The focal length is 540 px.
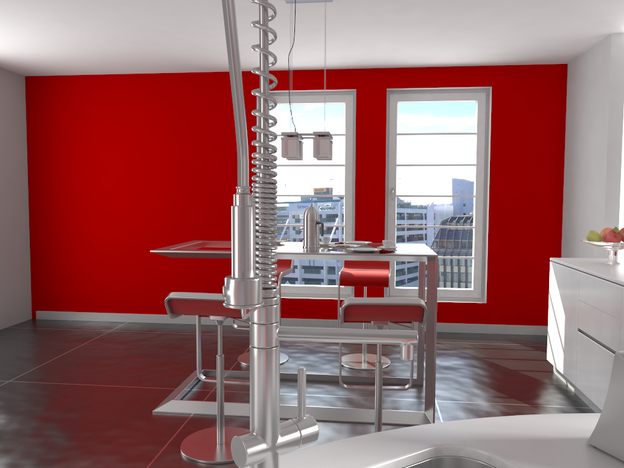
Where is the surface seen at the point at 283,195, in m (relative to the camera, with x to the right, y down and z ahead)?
(-0.29, -0.40, 5.61)

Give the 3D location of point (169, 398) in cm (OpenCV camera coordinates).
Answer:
(-92, 106, 347)

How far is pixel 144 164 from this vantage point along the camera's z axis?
5.63 meters

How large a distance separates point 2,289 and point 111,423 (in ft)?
9.89

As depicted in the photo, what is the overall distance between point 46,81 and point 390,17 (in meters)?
3.84

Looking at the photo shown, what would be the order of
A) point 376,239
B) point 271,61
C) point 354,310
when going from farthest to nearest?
point 376,239 > point 271,61 > point 354,310

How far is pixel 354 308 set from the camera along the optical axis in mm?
2536

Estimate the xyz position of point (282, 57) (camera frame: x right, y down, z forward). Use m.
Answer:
(-0.27, -1.61, 4.93)

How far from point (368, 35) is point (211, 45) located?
1.32 metres

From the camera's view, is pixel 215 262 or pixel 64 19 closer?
pixel 64 19

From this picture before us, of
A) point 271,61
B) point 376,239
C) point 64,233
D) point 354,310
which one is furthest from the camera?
point 64,233

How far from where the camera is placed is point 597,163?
14.4 feet

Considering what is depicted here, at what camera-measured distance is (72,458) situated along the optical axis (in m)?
2.73

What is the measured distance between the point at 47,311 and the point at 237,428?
3.72 meters

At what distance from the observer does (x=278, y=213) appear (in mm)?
5630

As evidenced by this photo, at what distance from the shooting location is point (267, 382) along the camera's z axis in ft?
2.34

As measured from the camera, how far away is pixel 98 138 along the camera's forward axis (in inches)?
223

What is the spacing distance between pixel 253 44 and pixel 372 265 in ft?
6.87

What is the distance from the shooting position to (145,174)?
5639 millimetres

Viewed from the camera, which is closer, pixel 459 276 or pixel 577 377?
pixel 577 377

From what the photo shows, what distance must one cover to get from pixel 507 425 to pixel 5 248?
221 inches

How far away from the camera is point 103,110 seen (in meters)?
5.65

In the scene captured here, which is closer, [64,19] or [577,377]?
[577,377]
